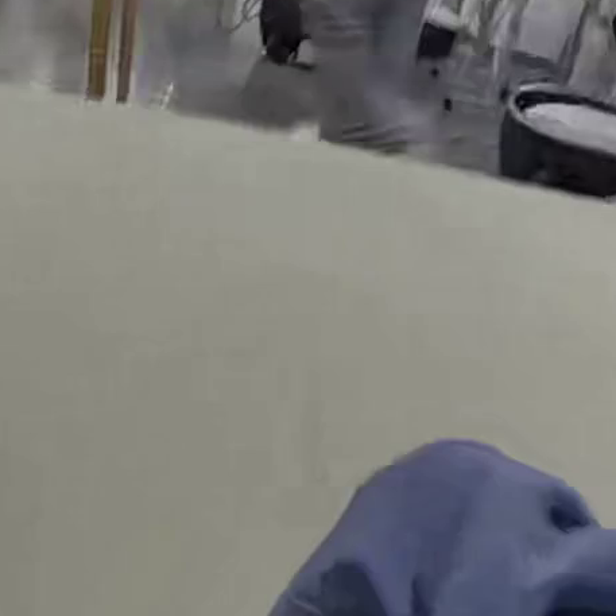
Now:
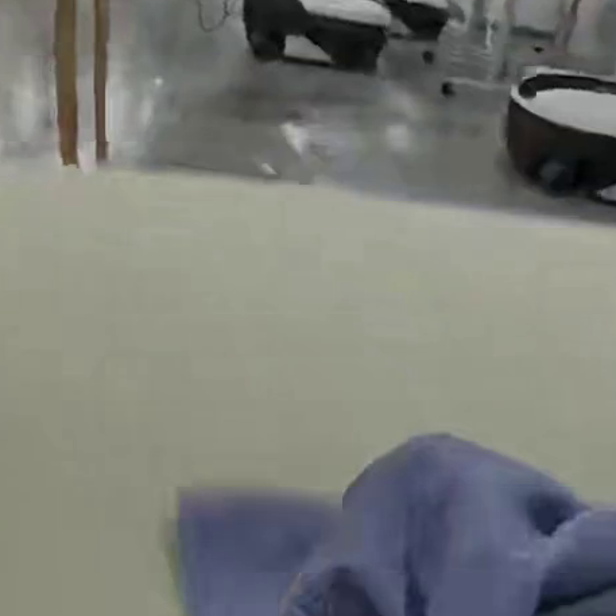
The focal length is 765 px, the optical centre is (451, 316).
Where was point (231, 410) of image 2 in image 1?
[232, 262]
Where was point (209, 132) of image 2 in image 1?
hidden
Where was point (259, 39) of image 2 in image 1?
[274, 44]
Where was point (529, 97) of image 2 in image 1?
[523, 110]
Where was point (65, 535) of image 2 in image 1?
[96, 315]
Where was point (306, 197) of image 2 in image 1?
[306, 144]
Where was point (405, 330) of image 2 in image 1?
[377, 233]
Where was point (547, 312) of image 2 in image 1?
[500, 238]
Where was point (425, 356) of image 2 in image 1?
[391, 250]
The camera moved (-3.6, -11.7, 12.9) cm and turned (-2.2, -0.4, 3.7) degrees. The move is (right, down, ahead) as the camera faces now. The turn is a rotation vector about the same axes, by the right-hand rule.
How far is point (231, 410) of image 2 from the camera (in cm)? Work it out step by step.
Same point in image 1: (232, 262)
Lens distortion: too large to triangulate
Depth ≈ 48.3 cm
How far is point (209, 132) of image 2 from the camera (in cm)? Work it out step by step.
Same point in image 1: hidden, so can't triangulate
Depth ≈ 244.3 cm
